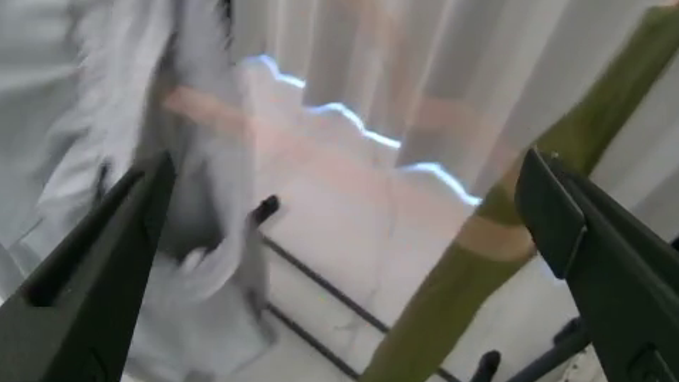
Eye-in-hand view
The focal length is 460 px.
[request] Does the gap between the lens and the spot at pixel [397, 119] exceed 0.62 m? Yes or no?
[reply] yes
[request] Does the gap between the lens and the spot at pixel [296, 138] exceed 3 m? Yes or no?
[reply] no
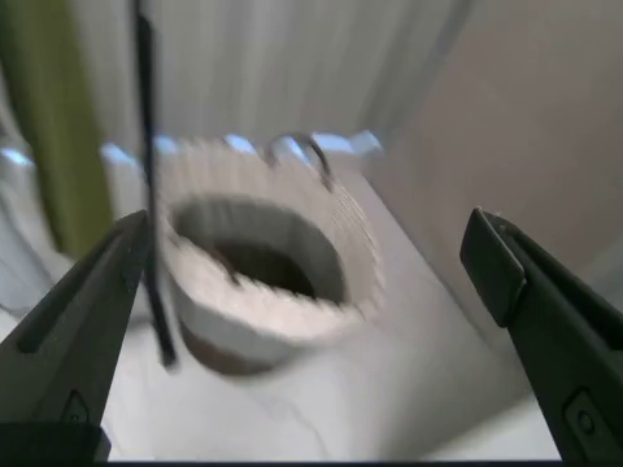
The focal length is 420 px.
[request] Does the gap between the lens and the spot at pixel [553, 208] exceed 0.6 m? Yes or no?
[reply] yes
[request] Does the gap between the lens and the spot at pixel [158, 366] exceed 0.5 m? Yes or no?
[reply] yes
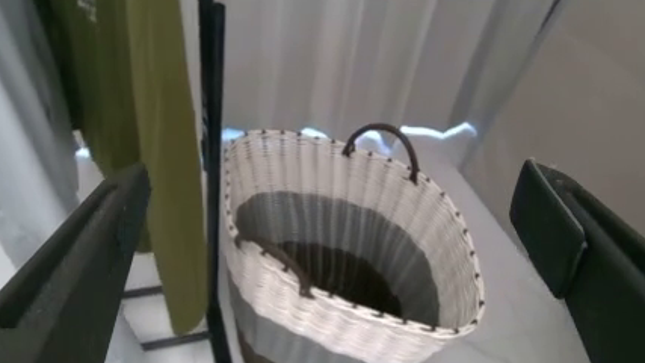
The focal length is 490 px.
[request] Does the gap between the lens and the spot at pixel [556, 80] exceed 3 m? Yes or no?
[reply] no
[request] Does the gap between the lens and the spot at pixel [253, 23] exceed 2 m? Yes or no?
[reply] no
